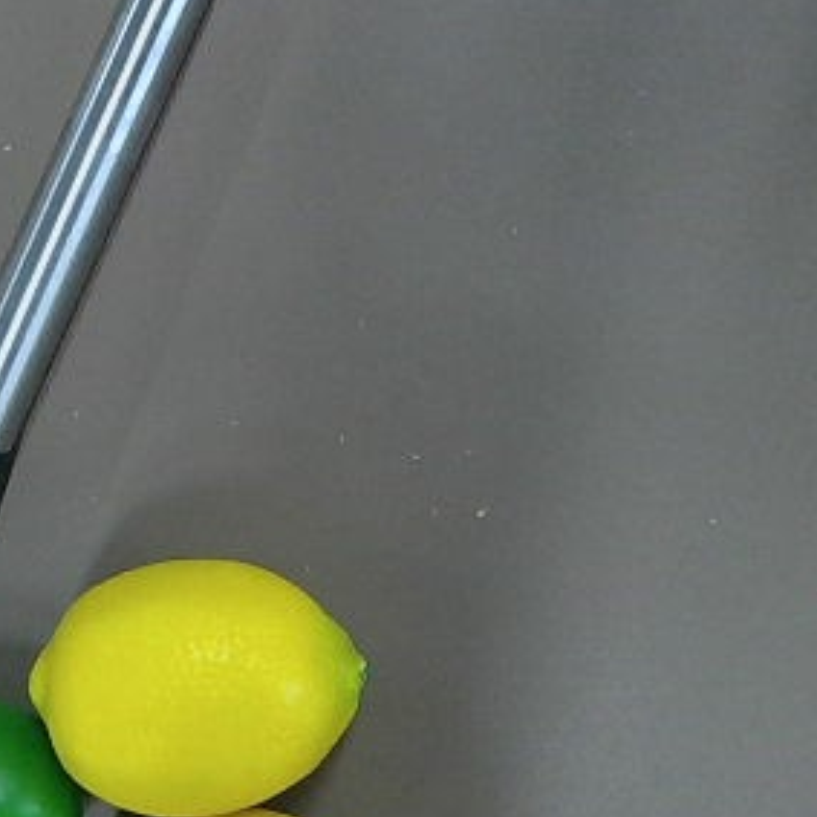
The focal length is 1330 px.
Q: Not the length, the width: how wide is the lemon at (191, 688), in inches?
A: Around 3 inches.
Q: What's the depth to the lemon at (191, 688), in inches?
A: Around 14 inches.
